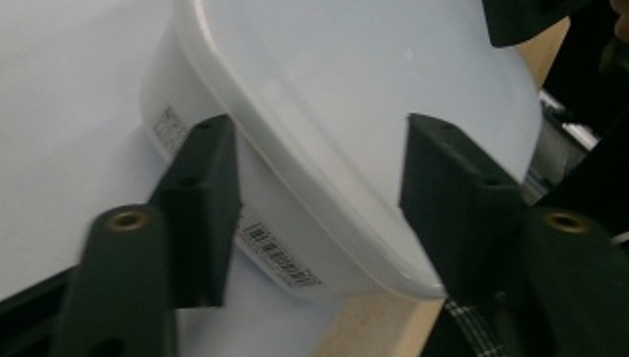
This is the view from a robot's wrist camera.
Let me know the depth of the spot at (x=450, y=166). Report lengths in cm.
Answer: Roughly 8.4 cm from the viewpoint.
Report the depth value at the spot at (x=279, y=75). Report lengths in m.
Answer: Around 0.114 m.
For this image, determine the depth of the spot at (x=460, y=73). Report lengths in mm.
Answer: The camera is 166 mm from the spot at (x=460, y=73).
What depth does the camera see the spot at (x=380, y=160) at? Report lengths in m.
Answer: It's roughly 0.120 m from the lens.
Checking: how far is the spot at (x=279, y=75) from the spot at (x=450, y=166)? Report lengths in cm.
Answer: 5.2 cm
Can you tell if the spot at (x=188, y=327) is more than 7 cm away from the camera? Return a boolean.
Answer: True
